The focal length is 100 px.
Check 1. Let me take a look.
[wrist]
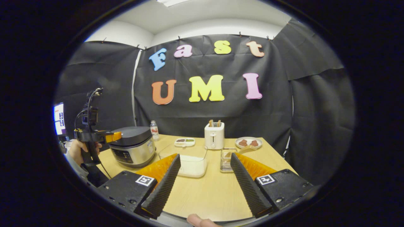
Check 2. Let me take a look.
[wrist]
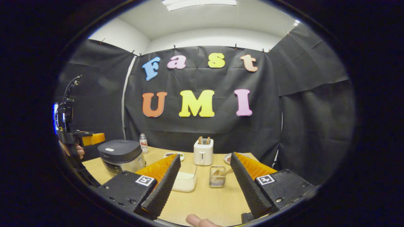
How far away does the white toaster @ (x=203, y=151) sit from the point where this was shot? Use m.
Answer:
0.589 meters
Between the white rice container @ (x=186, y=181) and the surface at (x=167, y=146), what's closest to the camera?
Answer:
the white rice container @ (x=186, y=181)
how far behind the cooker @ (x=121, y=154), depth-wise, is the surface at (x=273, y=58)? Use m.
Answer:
0.585 meters
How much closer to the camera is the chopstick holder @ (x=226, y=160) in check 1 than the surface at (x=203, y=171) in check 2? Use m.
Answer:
0.157 meters
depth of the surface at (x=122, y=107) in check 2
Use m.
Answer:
0.871 meters
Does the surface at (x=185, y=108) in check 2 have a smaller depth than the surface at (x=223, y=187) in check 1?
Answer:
no
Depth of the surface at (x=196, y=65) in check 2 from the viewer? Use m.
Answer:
1.028 meters
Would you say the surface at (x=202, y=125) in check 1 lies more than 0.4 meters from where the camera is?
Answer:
yes
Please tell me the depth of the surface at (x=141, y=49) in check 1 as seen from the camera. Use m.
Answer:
0.843 meters
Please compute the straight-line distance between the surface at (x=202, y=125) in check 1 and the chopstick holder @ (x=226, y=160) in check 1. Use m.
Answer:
0.627 meters
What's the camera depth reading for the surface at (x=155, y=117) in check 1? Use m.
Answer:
1.014 meters
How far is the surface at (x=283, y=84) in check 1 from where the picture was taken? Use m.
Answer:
0.765 meters
